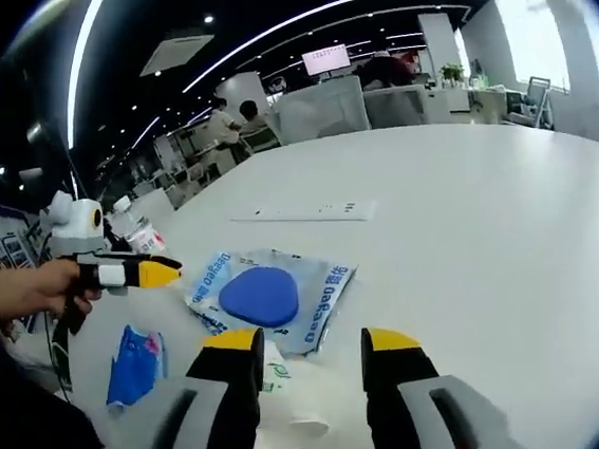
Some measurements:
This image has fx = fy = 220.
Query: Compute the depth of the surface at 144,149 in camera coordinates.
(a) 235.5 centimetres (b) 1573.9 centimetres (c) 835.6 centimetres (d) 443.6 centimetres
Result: (d)
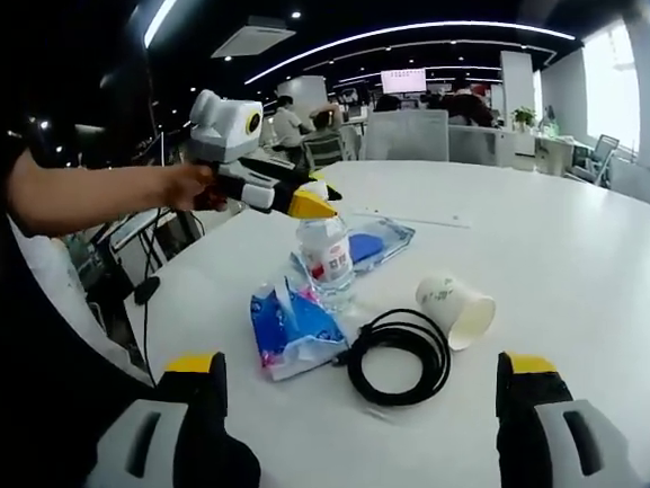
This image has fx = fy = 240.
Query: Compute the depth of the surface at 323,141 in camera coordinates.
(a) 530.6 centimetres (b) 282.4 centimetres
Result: (b)
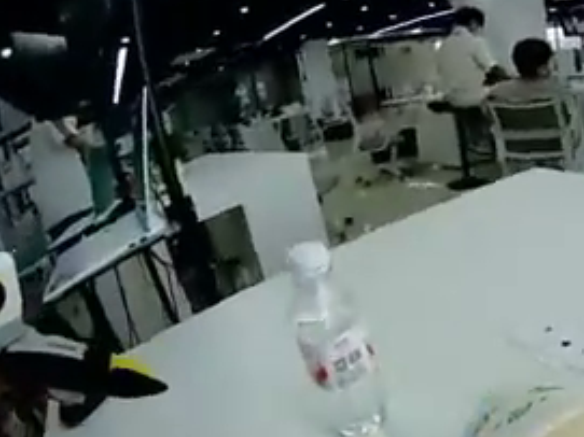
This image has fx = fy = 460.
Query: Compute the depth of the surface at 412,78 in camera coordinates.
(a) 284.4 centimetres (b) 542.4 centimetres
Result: (b)
